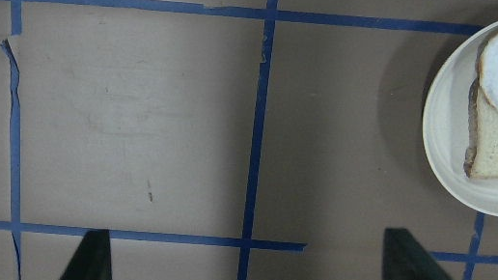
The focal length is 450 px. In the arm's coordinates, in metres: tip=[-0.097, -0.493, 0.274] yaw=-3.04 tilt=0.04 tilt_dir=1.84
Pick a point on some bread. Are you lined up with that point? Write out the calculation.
Bread: pixel (489, 157)
Spot straight below the gripper: (221, 96)
Error right in the picture: about 0.258 m
Error up in the picture: about -0.063 m
Picture right, in the arm's axes = (cos(yaw), sin(yaw)) = (cos(-3.04), sin(-3.04)) = (-0.995, -0.101)
Picture up, in the arm's axes = (-sin(yaw), cos(yaw)) = (0.101, -0.995)
Move = error right * picture right + error up * picture up = 0.258 * (-0.995, -0.101) + (-0.063) * (0.101, -0.995) = (-0.263, 0.037) m
Goal = tip + move = (-0.097, -0.493) + (-0.263, 0.037) = (-0.360, -0.456) m
Length of the move = sqrt((-0.263)^2 + 0.037^2) = 0.266 m
Lined up (within 0.02 m)? 0.266 >= 0.02, so no
